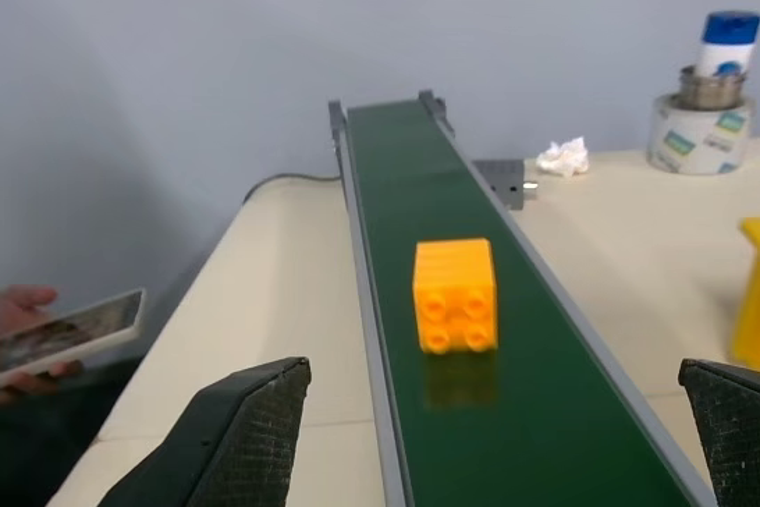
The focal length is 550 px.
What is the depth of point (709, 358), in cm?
32.0
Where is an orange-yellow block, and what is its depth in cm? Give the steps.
Location: (455, 311)
Endpoints: (414, 298), (494, 294)
Apparent size = sqrt((494 - 414)^2 + (298 - 294)^2) = 80 px
Real size ≈ 2.9 cm
Distance from the camera = focal length * real size / apparent size = 550 * 2.9 / 80 = 19.9 cm
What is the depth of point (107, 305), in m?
0.48
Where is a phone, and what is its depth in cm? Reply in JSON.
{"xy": [73, 336], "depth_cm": 44.8}
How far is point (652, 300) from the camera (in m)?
0.37
